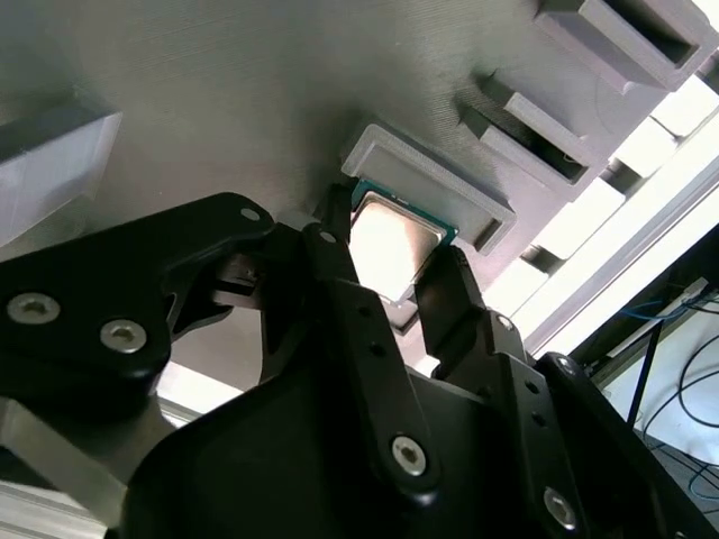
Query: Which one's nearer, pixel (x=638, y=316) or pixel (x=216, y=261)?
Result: pixel (x=216, y=261)
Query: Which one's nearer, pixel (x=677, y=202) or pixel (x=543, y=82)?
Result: pixel (x=543, y=82)
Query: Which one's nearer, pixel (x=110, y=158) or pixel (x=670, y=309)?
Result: pixel (x=110, y=158)
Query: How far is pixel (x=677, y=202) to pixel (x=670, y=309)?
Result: approximately 92.9cm
